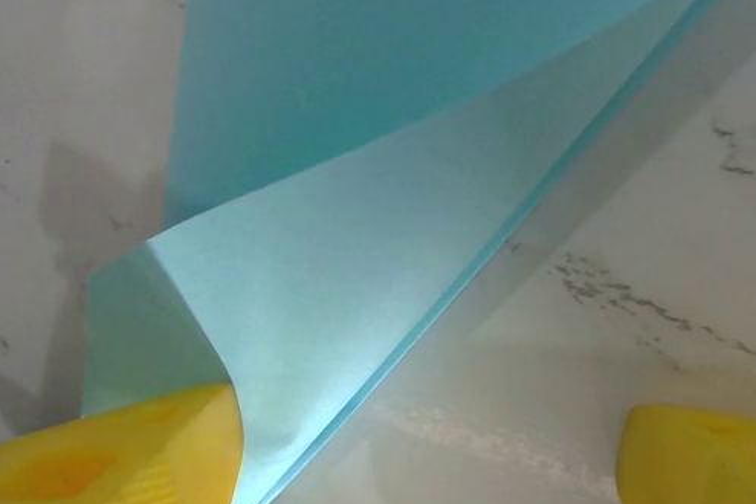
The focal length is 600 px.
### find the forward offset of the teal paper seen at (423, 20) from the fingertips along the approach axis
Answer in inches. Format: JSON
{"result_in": 1.0}

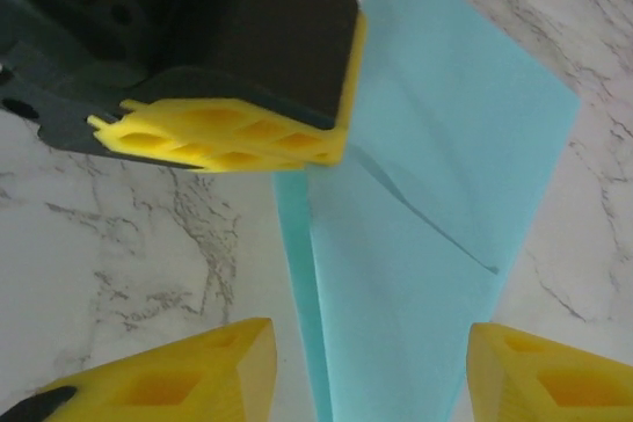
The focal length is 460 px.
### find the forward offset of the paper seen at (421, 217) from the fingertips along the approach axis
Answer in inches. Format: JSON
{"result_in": 2.7}

